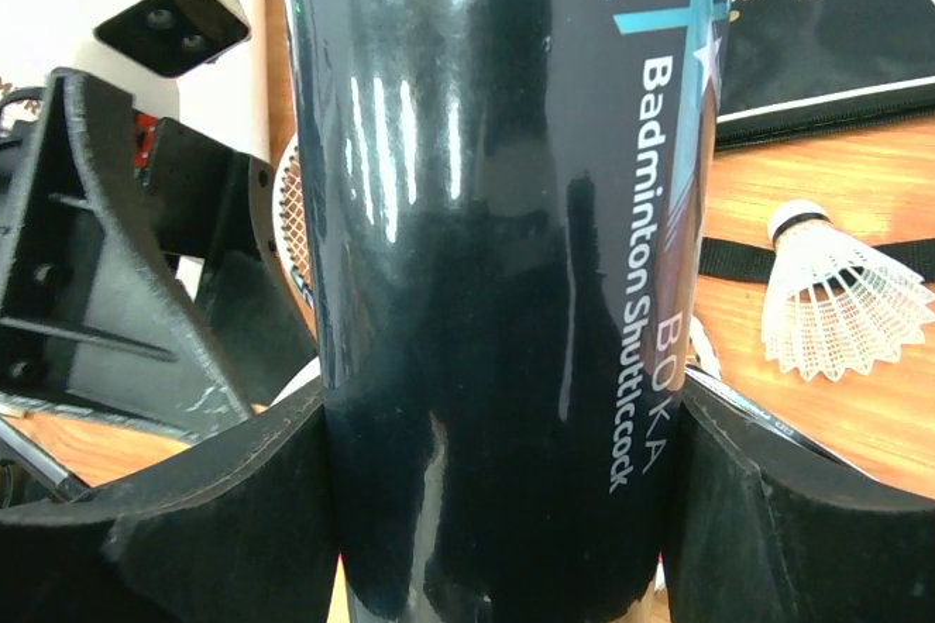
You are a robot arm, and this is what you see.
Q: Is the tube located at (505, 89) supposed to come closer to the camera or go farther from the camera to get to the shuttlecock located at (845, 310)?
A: farther
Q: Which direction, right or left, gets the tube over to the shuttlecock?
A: right
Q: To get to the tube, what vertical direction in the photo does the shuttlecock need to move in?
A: up
